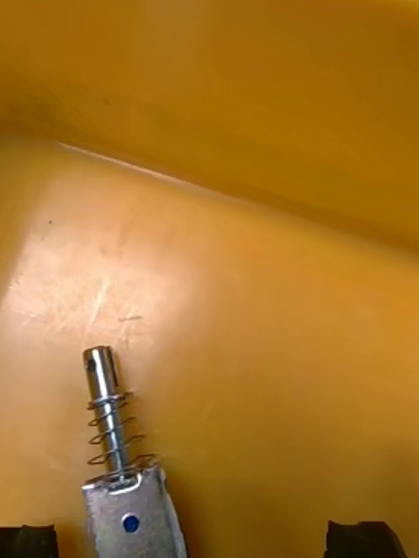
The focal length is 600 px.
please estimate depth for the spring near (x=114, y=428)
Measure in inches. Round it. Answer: 4 inches
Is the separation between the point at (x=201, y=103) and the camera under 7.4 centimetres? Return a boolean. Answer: False
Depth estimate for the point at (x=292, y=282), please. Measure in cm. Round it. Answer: 13 centimetres
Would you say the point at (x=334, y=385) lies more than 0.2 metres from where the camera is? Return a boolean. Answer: False
